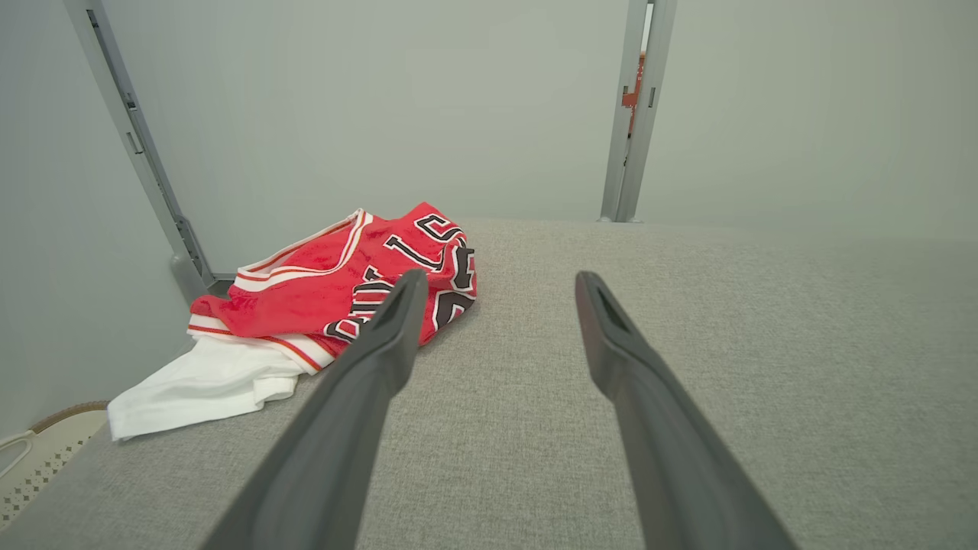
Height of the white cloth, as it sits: 15 mm.
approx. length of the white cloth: 116 mm.
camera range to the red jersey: 289 mm.
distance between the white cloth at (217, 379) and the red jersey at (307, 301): 77 mm.
